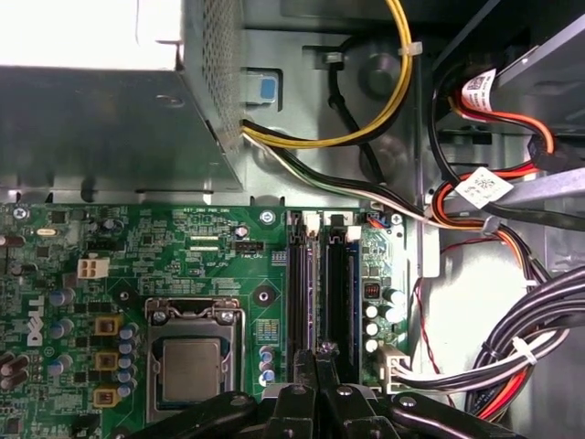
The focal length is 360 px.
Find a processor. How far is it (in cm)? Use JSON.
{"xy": [193, 370], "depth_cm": 18.9}
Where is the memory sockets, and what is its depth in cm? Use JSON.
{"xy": [299, 275], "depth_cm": 19.7}
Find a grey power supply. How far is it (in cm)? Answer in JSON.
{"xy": [101, 128], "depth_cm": 9.2}
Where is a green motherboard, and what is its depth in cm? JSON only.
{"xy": [211, 248], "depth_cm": 19.9}
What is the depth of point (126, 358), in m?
0.188
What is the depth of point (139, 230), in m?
0.197
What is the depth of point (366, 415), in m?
0.084
